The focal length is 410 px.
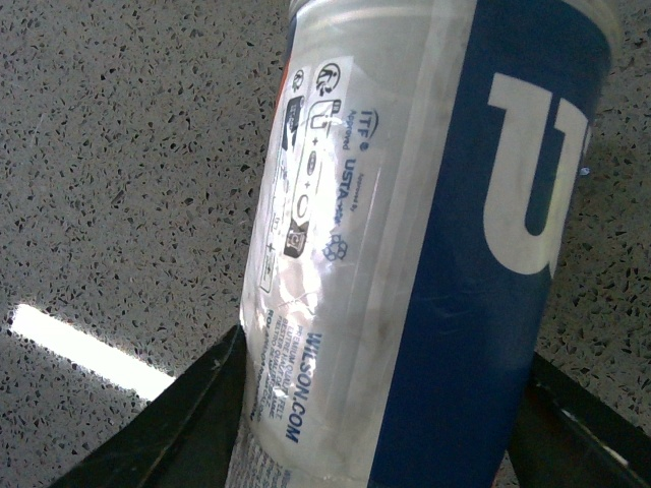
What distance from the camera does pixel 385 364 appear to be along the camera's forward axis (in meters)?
0.066

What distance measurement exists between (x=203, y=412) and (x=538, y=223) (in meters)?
0.067

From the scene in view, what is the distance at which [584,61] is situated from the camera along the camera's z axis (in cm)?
6.7

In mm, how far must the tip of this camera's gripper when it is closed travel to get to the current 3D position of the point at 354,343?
35

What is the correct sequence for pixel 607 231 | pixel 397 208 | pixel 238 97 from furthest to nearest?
pixel 238 97 > pixel 607 231 > pixel 397 208

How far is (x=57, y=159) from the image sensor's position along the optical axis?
0.164 m

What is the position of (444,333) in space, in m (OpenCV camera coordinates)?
(0.021, 0.015, 0.070)

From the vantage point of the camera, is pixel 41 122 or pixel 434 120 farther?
pixel 41 122

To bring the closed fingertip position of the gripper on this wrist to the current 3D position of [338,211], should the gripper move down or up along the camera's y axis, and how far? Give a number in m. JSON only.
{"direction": "up", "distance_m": 0.029}

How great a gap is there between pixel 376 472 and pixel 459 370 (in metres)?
0.022

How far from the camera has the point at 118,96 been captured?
159mm

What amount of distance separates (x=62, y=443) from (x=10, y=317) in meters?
0.057

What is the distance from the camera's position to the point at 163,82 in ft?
0.508

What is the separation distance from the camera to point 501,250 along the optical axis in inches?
2.77

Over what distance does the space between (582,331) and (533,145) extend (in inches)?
3.54

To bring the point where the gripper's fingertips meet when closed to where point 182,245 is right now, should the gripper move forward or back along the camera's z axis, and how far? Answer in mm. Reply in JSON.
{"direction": "forward", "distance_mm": 53}

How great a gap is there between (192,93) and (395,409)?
136mm

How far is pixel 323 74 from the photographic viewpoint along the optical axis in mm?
71

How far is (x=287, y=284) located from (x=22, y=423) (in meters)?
0.166

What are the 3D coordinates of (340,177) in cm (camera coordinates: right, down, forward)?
(0.2, -1.2, 6.8)

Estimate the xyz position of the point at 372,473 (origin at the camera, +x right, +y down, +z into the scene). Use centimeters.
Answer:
(0.8, 3.8, 6.9)

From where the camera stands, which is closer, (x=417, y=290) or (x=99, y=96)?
(x=417, y=290)

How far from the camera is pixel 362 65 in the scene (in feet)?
0.219

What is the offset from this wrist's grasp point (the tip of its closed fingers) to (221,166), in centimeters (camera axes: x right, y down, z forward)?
(-4.7, -5.3, 5.0)

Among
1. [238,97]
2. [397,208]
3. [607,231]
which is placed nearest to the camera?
[397,208]

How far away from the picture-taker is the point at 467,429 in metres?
0.073
